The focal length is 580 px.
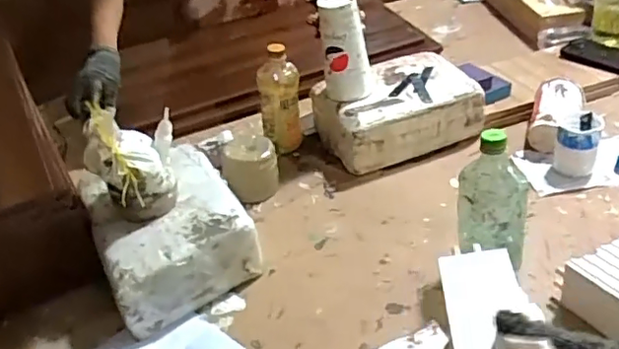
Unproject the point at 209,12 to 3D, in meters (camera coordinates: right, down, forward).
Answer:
(-0.262, -0.425, 1.520)

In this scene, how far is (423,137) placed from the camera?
3.392 ft

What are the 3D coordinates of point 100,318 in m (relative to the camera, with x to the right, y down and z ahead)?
(-0.291, 0.201, 0.807)

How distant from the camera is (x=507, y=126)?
1.10m

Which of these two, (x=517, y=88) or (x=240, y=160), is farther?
(x=517, y=88)

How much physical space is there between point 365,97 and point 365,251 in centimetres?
31.4

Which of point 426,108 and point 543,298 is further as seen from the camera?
point 426,108

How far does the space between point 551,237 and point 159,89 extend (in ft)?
3.06

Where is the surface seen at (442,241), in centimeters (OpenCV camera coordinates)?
(19.8, 10.0, 86.8)

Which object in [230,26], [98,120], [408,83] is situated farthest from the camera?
[230,26]

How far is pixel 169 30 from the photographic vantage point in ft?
5.31

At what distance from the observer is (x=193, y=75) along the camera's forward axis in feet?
4.48

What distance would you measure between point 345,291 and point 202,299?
0.19m

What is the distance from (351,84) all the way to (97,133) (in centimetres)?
48.6

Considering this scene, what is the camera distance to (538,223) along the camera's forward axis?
2.812 ft

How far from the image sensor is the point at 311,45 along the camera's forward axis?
1.52m

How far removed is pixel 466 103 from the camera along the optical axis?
3.430 feet

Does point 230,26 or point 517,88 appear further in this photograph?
point 230,26

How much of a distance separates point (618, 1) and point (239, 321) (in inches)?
44.54

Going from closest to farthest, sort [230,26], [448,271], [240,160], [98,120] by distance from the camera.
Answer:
[448,271] → [98,120] → [240,160] → [230,26]

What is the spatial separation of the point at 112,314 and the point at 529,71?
3.140 feet

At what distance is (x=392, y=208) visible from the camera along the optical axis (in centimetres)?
93.3

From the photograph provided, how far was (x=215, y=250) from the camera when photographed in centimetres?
77.1
